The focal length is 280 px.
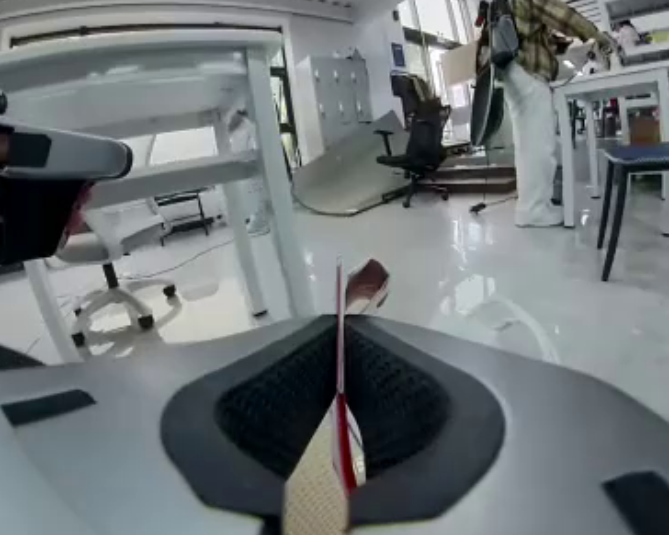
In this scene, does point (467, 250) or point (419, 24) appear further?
point (419, 24)

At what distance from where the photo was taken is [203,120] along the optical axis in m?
0.80

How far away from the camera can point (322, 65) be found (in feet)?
9.30

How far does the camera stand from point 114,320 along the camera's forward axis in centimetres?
112.9

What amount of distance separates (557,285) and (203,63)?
3.864 ft

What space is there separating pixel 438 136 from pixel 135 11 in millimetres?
3678

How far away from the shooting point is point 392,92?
350.3cm

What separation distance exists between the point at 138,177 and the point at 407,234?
59.88 inches

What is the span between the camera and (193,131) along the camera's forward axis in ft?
9.66

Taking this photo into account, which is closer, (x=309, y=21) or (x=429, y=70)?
(x=309, y=21)

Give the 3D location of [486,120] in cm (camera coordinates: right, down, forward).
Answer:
(75.7, -68.2, 112.9)

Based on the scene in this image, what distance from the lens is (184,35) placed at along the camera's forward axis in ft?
1.01

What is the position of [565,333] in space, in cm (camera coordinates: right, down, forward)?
(60.0, 21.4, 64.0)

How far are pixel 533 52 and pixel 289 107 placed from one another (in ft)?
10.89

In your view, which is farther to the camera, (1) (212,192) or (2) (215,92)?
(1) (212,192)

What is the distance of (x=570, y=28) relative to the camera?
73.5 centimetres

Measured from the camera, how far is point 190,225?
2.95 m
